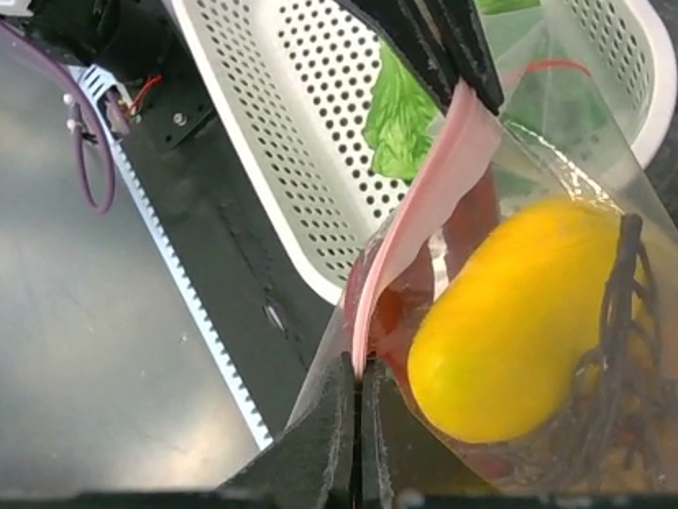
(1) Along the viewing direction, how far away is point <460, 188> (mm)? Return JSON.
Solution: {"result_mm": 151}
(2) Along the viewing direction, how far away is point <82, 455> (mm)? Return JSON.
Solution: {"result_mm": 564}
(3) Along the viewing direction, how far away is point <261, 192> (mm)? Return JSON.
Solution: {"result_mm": 414}
